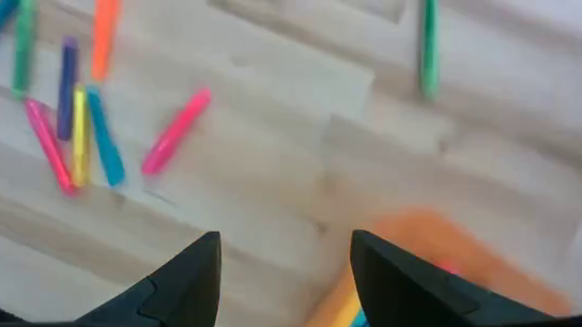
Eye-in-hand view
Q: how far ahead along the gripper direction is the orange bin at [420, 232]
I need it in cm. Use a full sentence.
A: Moving straight along its axis, the tool tip reaches the level of the orange bin at [420, 232] after 15.8 centimetres.
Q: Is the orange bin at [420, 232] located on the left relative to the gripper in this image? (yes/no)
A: no
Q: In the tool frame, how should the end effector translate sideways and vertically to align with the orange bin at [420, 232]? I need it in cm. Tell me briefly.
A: Move the gripper 12.0 centimetres right and 7.6 centimetres down.
